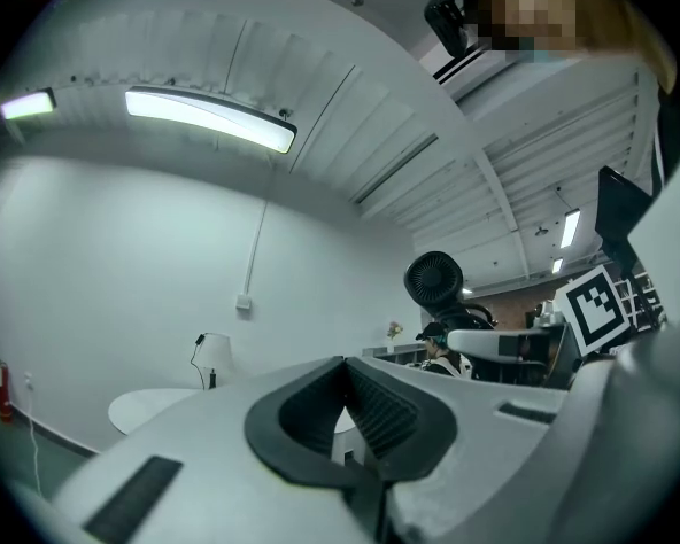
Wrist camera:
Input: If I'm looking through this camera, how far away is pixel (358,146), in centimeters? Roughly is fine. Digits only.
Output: 127
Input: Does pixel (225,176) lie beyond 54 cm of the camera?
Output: Yes.
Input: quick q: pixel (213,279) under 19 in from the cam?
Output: No.
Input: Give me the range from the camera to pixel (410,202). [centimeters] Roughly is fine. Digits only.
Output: 188
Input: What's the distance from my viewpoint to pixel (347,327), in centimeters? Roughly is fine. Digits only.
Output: 143
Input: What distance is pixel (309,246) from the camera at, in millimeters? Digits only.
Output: 1452
